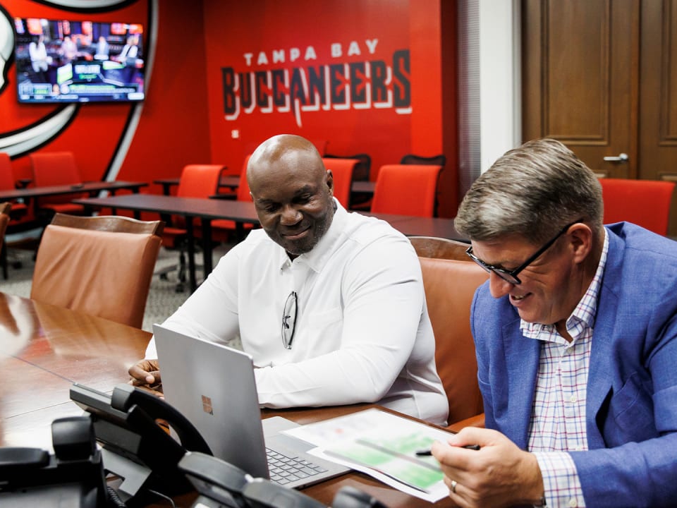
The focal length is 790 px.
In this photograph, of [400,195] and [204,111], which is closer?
[400,195]

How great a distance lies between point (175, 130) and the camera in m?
9.51

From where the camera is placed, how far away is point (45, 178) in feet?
27.5

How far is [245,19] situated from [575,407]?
8365 millimetres

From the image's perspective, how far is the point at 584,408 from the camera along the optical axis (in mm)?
1291

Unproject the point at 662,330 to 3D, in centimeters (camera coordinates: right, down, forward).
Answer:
(49, 12, 119)

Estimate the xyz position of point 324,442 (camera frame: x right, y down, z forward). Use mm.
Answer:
(-25, 339, 1430)

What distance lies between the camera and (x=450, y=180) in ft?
23.6

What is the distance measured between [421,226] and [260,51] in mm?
5296

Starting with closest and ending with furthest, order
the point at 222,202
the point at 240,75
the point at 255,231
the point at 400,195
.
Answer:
the point at 255,231
the point at 400,195
the point at 222,202
the point at 240,75

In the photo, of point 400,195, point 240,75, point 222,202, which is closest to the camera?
point 400,195

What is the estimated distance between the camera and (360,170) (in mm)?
7690

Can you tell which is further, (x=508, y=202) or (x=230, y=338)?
(x=230, y=338)

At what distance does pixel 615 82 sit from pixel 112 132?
5716 mm

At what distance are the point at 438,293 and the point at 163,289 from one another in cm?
484

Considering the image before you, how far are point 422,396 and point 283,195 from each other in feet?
1.89

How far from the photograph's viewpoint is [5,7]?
8071 millimetres

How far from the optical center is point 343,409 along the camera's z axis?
165cm

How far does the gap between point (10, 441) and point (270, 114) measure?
299 inches

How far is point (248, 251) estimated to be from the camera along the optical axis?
205cm

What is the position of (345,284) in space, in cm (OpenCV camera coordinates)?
(2, 7, 186)

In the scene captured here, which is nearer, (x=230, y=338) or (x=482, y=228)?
(x=482, y=228)

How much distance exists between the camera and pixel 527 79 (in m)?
6.11
